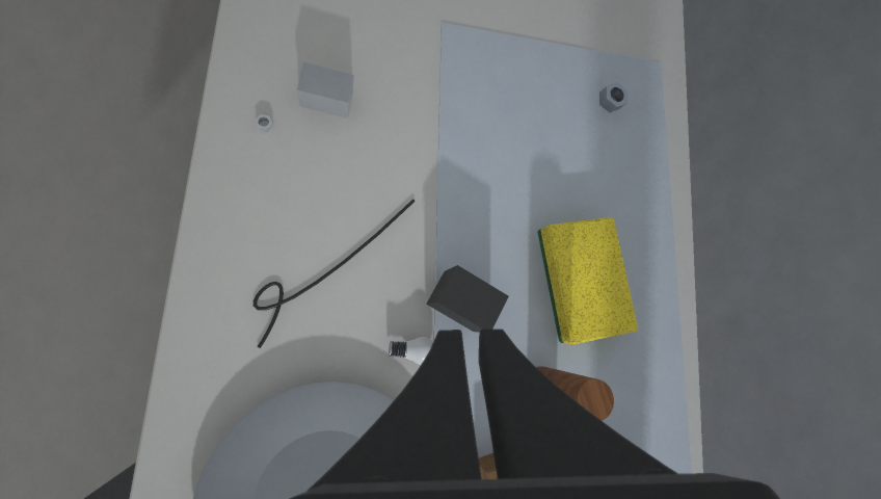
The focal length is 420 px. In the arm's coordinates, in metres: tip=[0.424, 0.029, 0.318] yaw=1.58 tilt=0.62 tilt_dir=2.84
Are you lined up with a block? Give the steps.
Block: at (468, 299)
Going straight down, the gripper lands at: (380, 326)
Offset right in the image: about 0.067 m
Offset up in the image: about 0.020 m
Image right, in the arm's axes = (cos(yaw), sin(yaw)) = (cos(1.58), sin(1.58)) = (-0.009, 1.000)
Image up, in the arm's axes = (-sin(yaw), cos(yaw)) = (-1.000, -0.009)
Move = offset right * image right + offset up * image up = 0.067 * (-0.009, 1.000) + 0.020 * (-1.000, -0.009) = (-0.021, 0.067) m
Target = tip + move = (0.424, 0.029) + (-0.021, 0.067) = (0.403, 0.096) m
Distance to move = sqrt((-0.021)^2 + 0.067^2) = 0.070 m
Lined up (within 0.02 m)? 0.070 >= 0.02, so no
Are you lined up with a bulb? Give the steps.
Bulb: at (411, 349)
Going straight down, the gripper lands at: (380, 326)
Offset right in the image: about 0.025 m
Offset up in the image: about -0.020 m
Image right, in the arm's axes = (cos(yaw), sin(yaw)) = (cos(1.58), sin(1.58)) = (-0.009, 1.000)
Image up, in the arm's axes = (-sin(yaw), cos(yaw)) = (-1.000, -0.009)
Move = offset right * image right + offset up * image up = 0.025 * (-0.009, 1.000) + (-0.020) * (-1.000, -0.009) = (0.020, 0.025) m
Target = tip + move = (0.424, 0.029) + (0.020, 0.025) = (0.444, 0.054) m
Distance to move = sqrt(0.020^2 + 0.025^2) = 0.032 m
Lined up (within 0.02 m)? 0.032 >= 0.02, so no
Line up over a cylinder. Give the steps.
Cylinder: at (583, 391)
Going straight down, the gripper lands at: (380, 326)
Offset right in the image: about 0.142 m
Offset up in the image: about -0.049 m
Image right, in the arm's axes = (cos(yaw), sin(yaw)) = (cos(1.58), sin(1.58)) = (-0.009, 1.000)
Image up, in the arm's axes = (-sin(yaw), cos(yaw)) = (-1.000, -0.009)
Move = offset right * image right + offset up * image up = 0.142 * (-0.009, 1.000) + (-0.049) * (-1.000, -0.009) = (0.048, 0.142) m
Target = tip + move = (0.424, 0.029) + (0.048, 0.142) = (0.472, 0.171) m
Distance to move = sqrt(0.048^2 + 0.142^2) = 0.150 m
Lined up to begin with (within 0.02 m)? 0.150 >= 0.02, so no
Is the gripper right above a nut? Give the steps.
Nut: at (260, 120)
Going straight down, the gripper lands at: (380, 326)
Offset right in the image: about -0.107 m
Offset up in the image: about 0.184 m
Image right, in the arm's axes = (cos(yaw), sin(yaw)) = (cos(1.58), sin(1.58)) = (-0.009, 1.000)
Image up, in the arm's axes = (-sin(yaw), cos(yaw)) = (-1.000, -0.009)
Move = offset right * image right + offset up * image up = -0.107 * (-0.009, 1.000) + 0.184 * (-1.000, -0.009) = (-0.183, -0.109) m
Target = tip + move = (0.424, 0.029) + (-0.183, -0.109) = (0.241, -0.080) m
Distance to move = sqrt((-0.183)^2 + (-0.109)^2) = 0.213 m
Lined up (within 0.02 m)? 0.213 >= 0.02, so no
